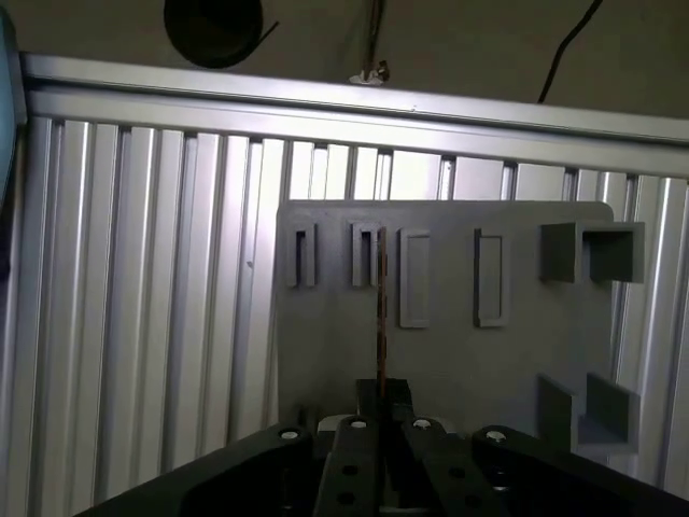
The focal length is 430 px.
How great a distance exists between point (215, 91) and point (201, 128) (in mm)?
24

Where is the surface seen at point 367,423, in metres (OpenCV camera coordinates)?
(0.006, 0.045, 0.119)

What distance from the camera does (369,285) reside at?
256 mm

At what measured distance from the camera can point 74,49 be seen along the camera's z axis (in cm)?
107.5

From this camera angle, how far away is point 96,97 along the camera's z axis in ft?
0.839

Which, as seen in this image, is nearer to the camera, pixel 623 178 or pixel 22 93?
pixel 22 93

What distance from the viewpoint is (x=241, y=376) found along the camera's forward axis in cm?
26.4

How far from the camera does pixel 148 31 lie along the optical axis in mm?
1067

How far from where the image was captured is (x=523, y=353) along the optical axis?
261 millimetres

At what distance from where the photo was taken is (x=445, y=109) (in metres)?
0.260

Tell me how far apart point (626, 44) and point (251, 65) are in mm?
969

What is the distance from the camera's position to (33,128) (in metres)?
0.252

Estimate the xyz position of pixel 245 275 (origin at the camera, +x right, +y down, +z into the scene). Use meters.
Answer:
(-0.061, 0.007, 0.263)

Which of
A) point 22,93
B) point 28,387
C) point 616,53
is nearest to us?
point 22,93

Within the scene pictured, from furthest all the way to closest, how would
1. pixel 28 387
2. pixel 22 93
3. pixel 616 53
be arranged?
pixel 616 53 → pixel 28 387 → pixel 22 93

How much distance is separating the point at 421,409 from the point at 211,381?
13.1cm

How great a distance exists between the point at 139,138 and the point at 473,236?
21.0cm

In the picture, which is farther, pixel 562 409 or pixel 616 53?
pixel 616 53

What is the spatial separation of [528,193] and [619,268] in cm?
6.7

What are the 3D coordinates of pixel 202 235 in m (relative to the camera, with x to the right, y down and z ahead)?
(-0.087, -0.017, 0.260)

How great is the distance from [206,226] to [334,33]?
0.980 metres

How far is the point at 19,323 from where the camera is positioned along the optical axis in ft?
0.847

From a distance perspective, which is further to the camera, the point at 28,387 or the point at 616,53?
the point at 616,53
